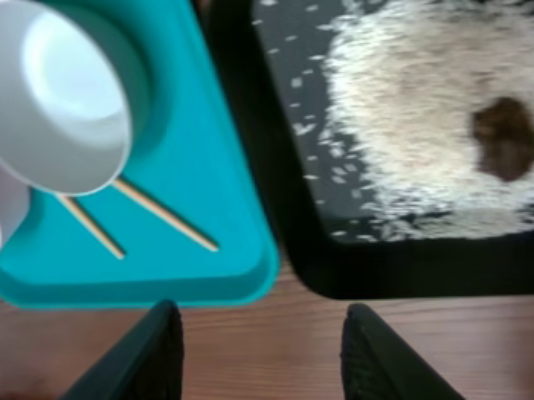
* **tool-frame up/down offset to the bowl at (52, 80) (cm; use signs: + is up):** -2.3
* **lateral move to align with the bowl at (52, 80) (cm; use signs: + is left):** +13.8
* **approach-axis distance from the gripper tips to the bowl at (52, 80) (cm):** 24.1
